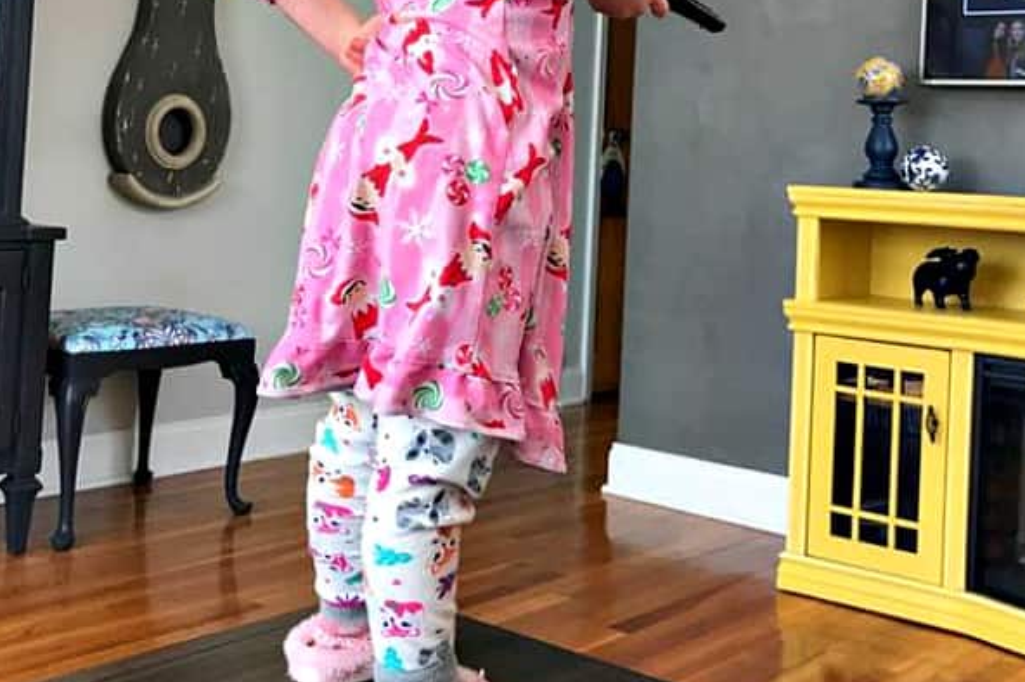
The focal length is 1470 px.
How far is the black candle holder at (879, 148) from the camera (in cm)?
340.6
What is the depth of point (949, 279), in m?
3.191
